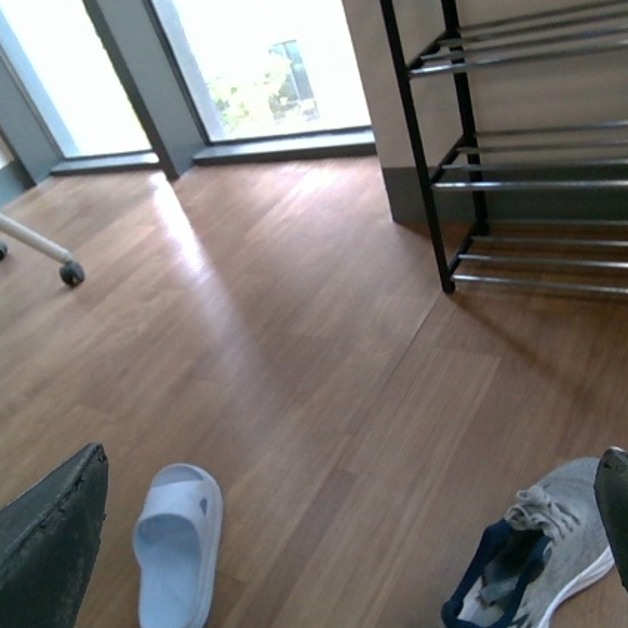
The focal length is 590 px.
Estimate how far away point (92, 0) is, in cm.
163.3
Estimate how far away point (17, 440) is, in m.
1.036
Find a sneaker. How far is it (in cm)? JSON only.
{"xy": [545, 553], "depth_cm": 53.3}
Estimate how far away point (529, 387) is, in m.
0.776
